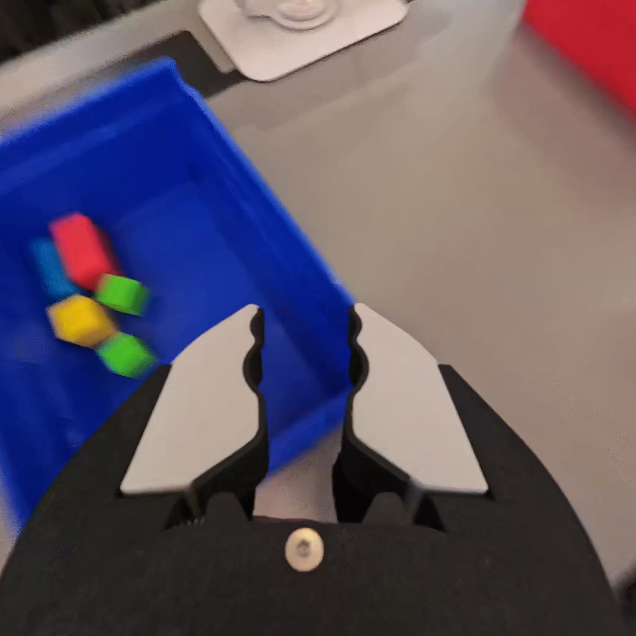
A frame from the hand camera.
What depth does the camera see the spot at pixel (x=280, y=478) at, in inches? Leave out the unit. 9.8
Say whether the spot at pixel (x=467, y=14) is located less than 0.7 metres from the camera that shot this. yes
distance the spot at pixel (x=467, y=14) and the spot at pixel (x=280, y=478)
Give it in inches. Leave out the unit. 22.8
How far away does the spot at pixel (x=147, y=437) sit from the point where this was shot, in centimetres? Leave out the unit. 6.9
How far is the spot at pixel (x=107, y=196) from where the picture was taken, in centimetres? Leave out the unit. 29.2
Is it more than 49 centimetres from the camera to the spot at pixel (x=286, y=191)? no
